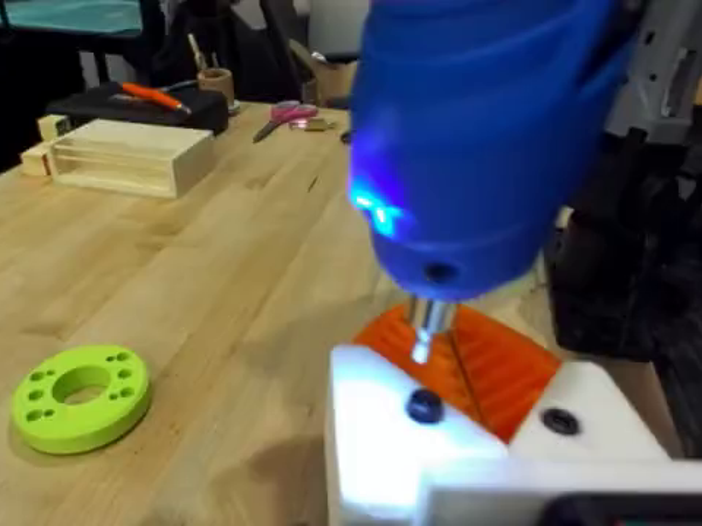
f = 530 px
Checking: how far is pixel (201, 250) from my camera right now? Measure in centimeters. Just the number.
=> 54.1
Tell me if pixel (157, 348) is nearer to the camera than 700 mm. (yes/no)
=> Yes.
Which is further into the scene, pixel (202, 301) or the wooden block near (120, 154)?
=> wooden block near (120, 154)
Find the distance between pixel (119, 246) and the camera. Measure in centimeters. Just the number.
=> 54.3
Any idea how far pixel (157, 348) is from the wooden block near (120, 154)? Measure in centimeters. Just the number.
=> 33.9
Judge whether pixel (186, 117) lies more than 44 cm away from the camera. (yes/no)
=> Yes.
